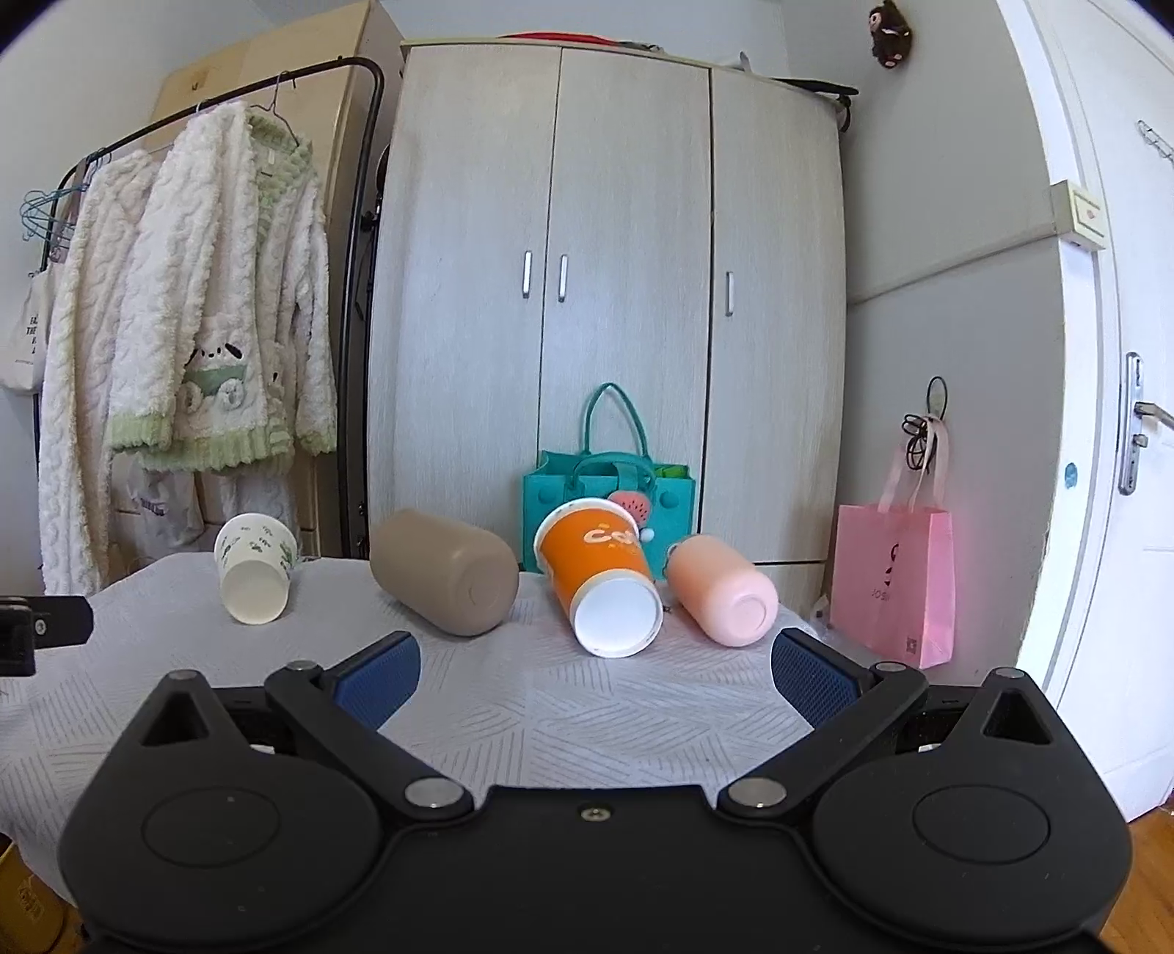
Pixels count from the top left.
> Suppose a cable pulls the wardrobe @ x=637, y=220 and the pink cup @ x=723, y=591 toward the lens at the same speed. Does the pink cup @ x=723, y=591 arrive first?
yes
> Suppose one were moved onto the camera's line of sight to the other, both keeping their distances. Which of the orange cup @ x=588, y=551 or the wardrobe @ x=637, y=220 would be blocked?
the wardrobe
